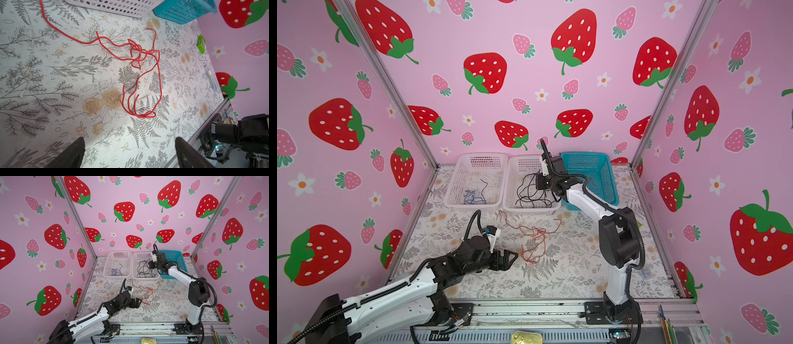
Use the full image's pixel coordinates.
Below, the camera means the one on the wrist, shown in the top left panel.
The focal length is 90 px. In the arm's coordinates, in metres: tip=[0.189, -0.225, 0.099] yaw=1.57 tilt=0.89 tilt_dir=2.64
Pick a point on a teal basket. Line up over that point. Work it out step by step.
Teal basket: at (184, 10)
Spot straight below the gripper: (105, 129)
Offset right in the picture ~ 0.210 m
Offset up in the picture ~ 0.325 m
Picture right, in the arm's axes = (cos(yaw), sin(yaw)) = (cos(1.57), sin(1.57)) = (0.001, 1.000)
Picture up, in the arm's axes = (-sin(yaw), cos(yaw)) = (-1.000, 0.001)
Move = offset right * picture right + offset up * picture up = 0.210 * (0.001, 1.000) + 0.325 * (-1.000, 0.001) = (-0.325, 0.210) m
Target = tip + move = (0.189, -0.225) + (-0.325, 0.210) = (-0.136, -0.015) m
Length of the move = sqrt((-0.325)**2 + 0.210**2) = 0.387 m
Already lined up (within 0.02 m)? 0.387 >= 0.02, so no
